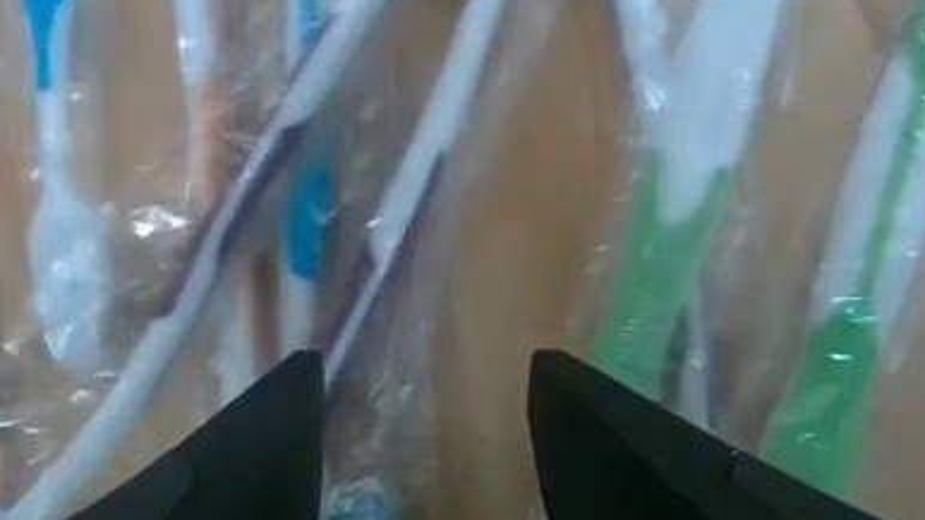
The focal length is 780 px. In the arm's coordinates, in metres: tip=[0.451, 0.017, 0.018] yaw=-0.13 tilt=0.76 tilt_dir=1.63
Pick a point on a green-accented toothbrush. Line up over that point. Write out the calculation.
Green-accented toothbrush: pixel (895, 178)
Going straight down, the gripper lands at: (454, 402)
Error right in the picture ≈ 0.078 m
Error up in the picture ≈ 0.036 m
Picture right, in the arm's axes = (cos(yaw), sin(yaw)) = (cos(-0.13), sin(-0.13)) = (0.992, -0.130)
Picture up, in the arm's axes = (-sin(yaw), cos(yaw)) = (0.130, 0.992)
Move = error right · picture right + error up · picture up = 0.078 · (0.992, -0.130) + 0.036 · (0.130, 0.992) = (0.082, 0.026) m
Target = tip + move = (0.451, 0.017) + (0.082, 0.026) = (0.533, 0.043) m
Length of the move = √(0.082² + 0.026²) = 0.086 m
Lined up before moving (within 0.02 m)? 0.086 ≥ 0.02, so no
